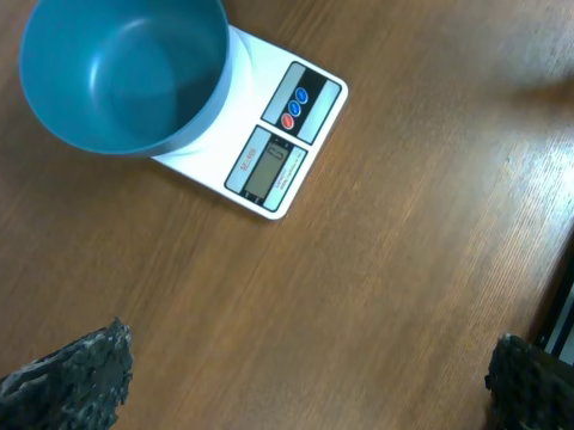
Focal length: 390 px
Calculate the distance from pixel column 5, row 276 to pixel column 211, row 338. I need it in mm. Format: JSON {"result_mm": 218}
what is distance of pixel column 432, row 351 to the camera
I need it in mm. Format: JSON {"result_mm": 346}
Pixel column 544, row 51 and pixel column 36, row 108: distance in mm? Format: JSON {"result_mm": 466}
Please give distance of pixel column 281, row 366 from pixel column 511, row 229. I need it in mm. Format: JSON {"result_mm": 252}
